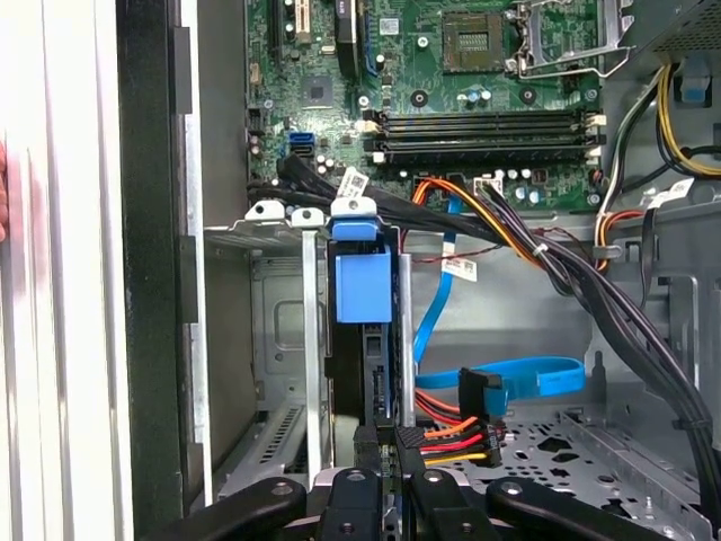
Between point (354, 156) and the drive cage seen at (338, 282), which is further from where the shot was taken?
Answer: point (354, 156)
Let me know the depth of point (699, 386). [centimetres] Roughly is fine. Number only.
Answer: 22
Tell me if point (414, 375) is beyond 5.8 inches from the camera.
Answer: yes
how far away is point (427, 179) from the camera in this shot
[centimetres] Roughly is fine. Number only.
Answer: 28
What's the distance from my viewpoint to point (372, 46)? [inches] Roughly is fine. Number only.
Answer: 12
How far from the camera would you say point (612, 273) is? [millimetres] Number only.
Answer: 281
